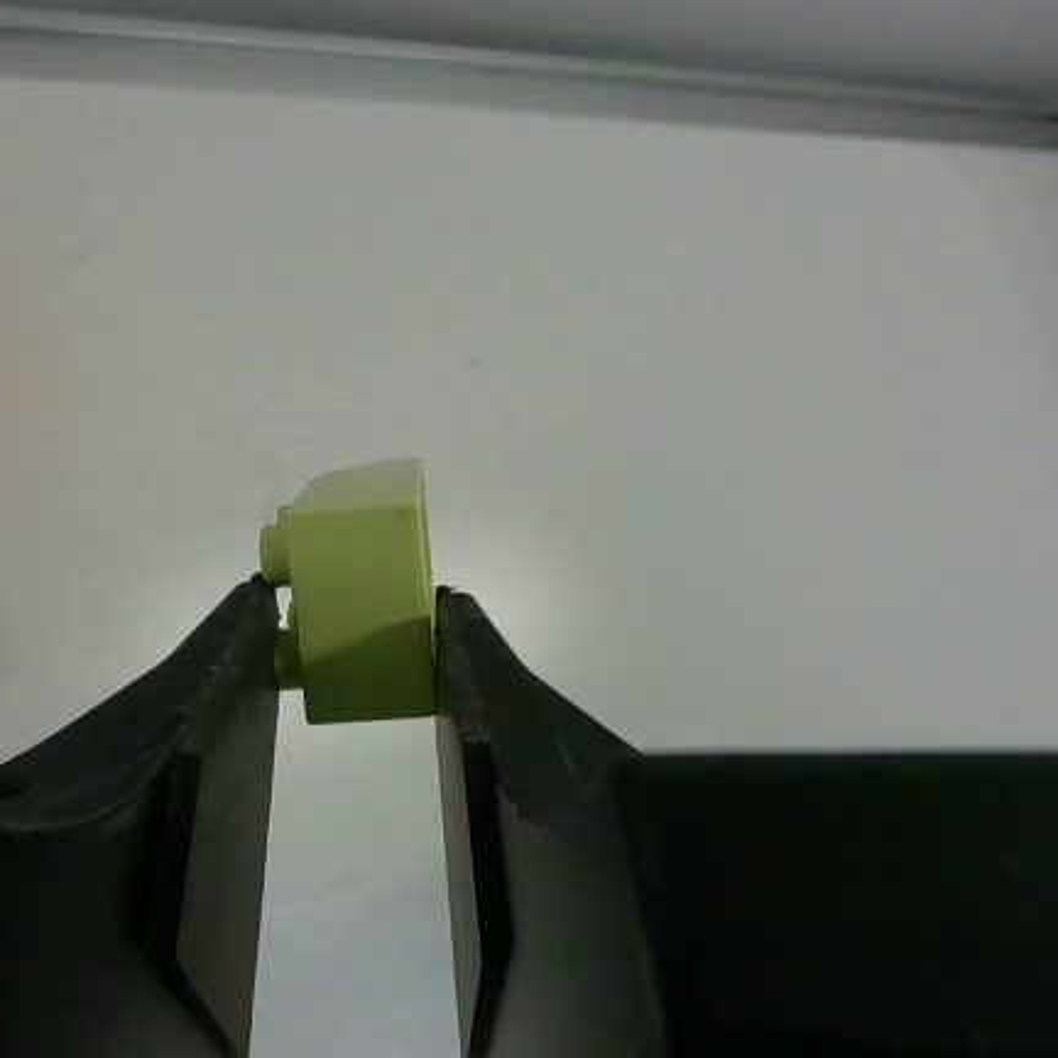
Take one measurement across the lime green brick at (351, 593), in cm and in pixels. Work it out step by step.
Physical span: about 2.1 cm
Opposite edges: (294, 598), (431, 587)
Span in pixels = sqrt((431 - 294)^2 + (598 - 587)^2) = 137 px
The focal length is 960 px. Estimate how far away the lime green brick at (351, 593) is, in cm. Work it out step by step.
Distance = focal length * physical span / span in pixels = 960 * 2.1 / 137 = 14.7 cm
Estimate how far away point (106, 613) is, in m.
0.41
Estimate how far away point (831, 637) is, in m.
0.58
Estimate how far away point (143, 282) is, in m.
0.45
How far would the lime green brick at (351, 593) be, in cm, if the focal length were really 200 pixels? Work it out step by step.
Distance = focal length * physical span / span in pixels = 200 * 2.1 / 137 = 3.1 cm
